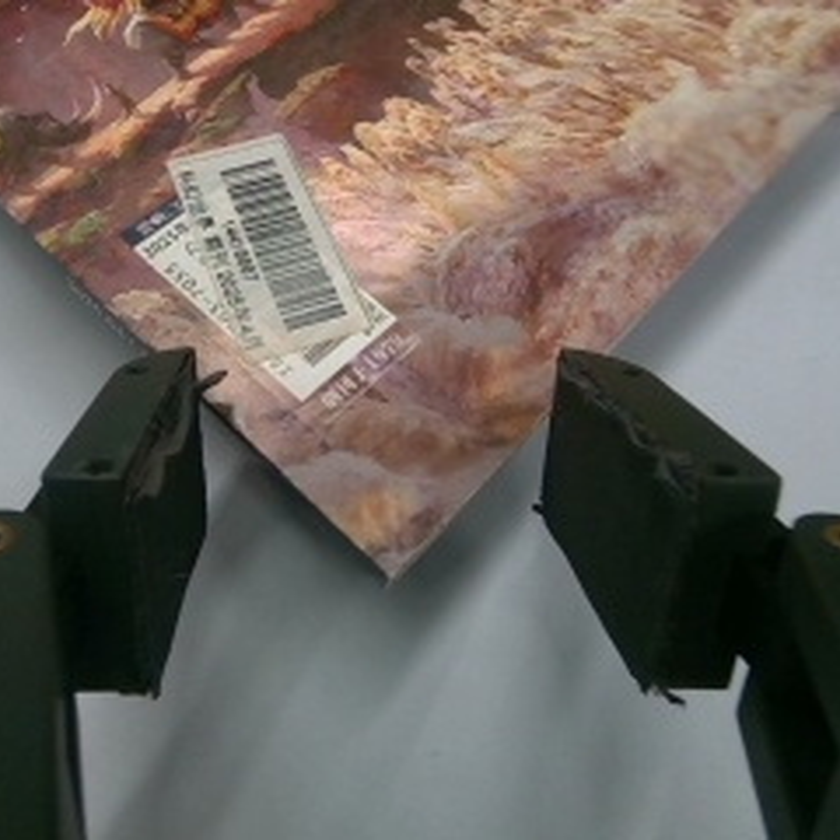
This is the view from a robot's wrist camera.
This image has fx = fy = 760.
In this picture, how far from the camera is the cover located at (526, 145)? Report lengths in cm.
Approximately 12.9 cm.

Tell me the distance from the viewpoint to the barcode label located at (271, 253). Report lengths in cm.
Approximately 10.8 cm.

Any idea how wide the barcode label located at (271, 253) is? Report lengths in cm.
Approximately 1.9 cm.

